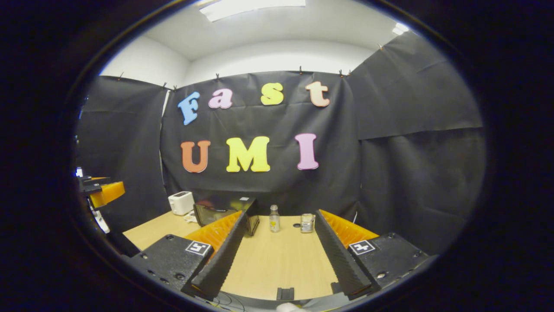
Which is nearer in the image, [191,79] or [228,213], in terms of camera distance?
[228,213]

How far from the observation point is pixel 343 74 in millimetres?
960

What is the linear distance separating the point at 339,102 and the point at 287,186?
0.866 metres

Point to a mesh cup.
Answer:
(307, 223)

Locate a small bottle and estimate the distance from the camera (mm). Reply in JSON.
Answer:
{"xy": [274, 219], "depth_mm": 672}

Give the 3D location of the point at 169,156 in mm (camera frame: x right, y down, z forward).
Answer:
(-933, -30, 920)

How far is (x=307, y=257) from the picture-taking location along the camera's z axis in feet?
1.433

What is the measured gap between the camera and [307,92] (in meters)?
0.993

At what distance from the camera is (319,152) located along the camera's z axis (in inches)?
37.96

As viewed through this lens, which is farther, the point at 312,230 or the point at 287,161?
the point at 287,161

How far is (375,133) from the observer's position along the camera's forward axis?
28.87 inches

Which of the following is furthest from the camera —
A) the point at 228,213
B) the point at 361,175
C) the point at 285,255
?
the point at 361,175

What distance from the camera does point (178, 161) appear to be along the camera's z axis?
3.150 feet

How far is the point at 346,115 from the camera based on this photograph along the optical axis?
949mm

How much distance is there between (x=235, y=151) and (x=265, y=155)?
9.33 inches

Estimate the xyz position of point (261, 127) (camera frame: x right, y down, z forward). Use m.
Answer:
(-0.124, -0.280, 1.017)

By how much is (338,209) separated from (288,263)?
691mm

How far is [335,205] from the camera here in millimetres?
941

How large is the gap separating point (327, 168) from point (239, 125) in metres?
0.764
